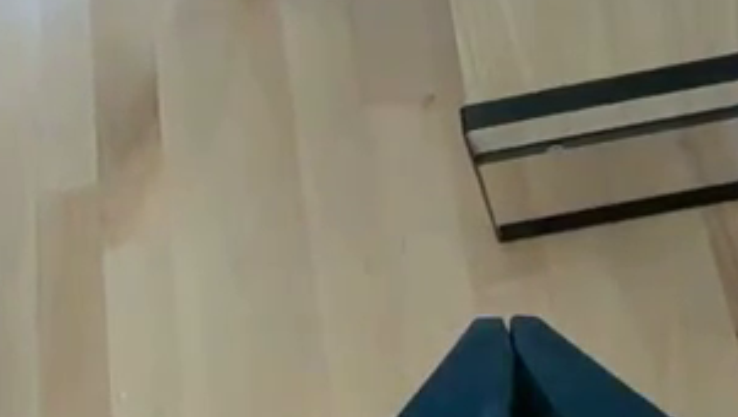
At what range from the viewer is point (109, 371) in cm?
51.3

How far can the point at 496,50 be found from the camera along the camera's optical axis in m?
0.35

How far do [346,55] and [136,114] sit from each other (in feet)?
0.50

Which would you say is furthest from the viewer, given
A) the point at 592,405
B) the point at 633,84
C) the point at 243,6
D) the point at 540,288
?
the point at 243,6

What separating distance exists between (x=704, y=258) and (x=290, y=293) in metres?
0.25

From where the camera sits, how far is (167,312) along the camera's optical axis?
1.690 feet

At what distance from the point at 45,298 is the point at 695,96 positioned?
1.403 ft

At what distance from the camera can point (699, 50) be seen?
13.07 inches

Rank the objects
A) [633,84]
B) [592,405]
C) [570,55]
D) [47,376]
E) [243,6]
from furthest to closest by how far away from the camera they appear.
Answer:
[243,6] > [47,376] > [570,55] > [633,84] > [592,405]

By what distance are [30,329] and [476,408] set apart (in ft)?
1.70

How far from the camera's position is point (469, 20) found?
1.181 feet

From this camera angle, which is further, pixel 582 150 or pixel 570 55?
pixel 582 150

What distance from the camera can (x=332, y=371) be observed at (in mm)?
480

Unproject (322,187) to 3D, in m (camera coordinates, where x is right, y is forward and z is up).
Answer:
(-0.029, 0.515, 0.013)

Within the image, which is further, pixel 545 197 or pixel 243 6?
pixel 243 6

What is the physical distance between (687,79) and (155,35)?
0.40 metres

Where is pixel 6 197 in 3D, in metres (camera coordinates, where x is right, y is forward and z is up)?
(-0.250, 0.568, 0.008)

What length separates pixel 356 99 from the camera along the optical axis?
1.730 ft

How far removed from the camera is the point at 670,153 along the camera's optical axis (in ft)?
1.54

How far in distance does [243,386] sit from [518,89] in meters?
0.26

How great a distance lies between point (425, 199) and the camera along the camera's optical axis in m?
0.50

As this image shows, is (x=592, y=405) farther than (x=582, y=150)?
No

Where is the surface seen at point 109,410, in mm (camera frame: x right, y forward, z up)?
(-161, 506, -126)
